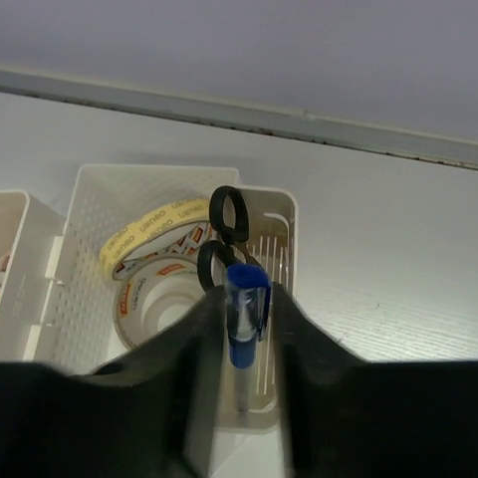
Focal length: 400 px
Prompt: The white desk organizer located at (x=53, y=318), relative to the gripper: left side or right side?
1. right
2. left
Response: 2. left

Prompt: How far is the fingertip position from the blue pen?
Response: 2.3 cm

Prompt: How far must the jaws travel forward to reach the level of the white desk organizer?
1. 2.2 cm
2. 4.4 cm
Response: 2. 4.4 cm

